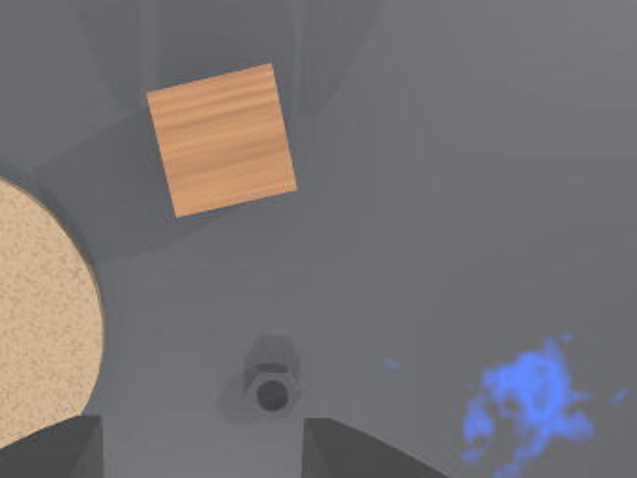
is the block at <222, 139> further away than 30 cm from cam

no

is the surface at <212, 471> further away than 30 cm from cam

no

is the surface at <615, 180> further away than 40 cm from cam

no

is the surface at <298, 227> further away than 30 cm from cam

no

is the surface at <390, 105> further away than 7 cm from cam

yes

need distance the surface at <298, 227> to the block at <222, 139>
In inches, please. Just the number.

1.6

